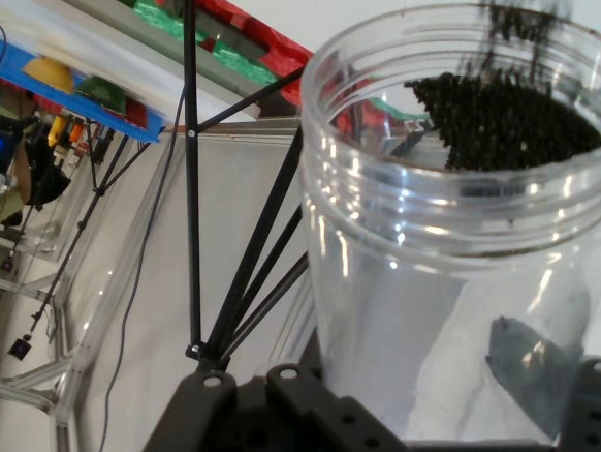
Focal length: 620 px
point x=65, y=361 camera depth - 3.0 m.
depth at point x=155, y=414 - 1.9 m.
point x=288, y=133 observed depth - 1.5 m.
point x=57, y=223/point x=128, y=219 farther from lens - Point x=57, y=223.
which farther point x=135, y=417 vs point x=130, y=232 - Point x=130, y=232.
